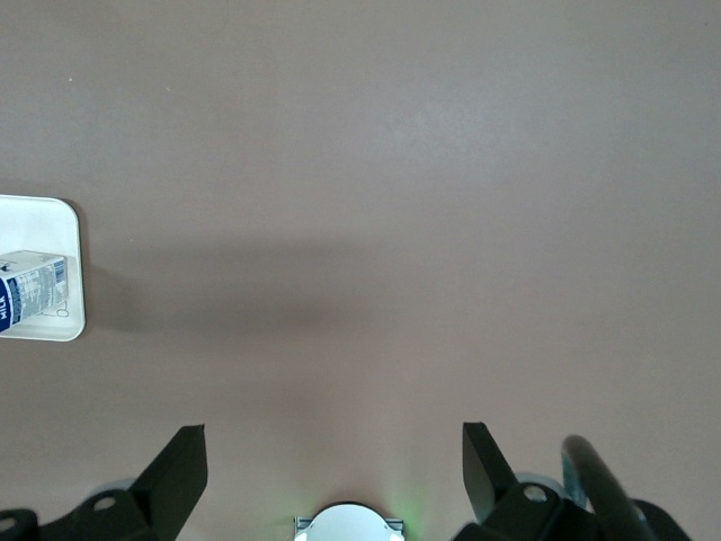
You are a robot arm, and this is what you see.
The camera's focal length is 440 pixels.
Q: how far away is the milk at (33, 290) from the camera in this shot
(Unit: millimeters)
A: About 582 mm from the camera.
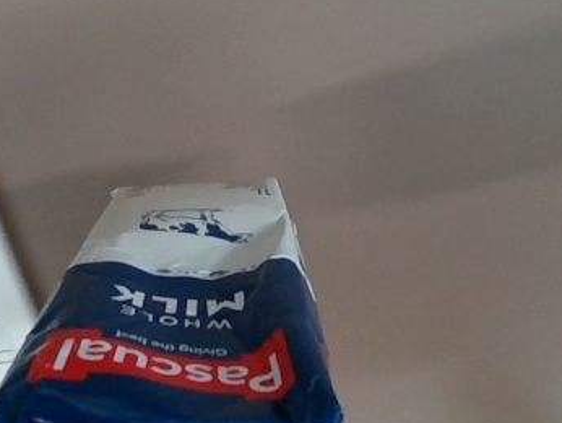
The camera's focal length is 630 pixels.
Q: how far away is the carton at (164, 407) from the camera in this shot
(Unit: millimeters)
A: About 90 mm from the camera.
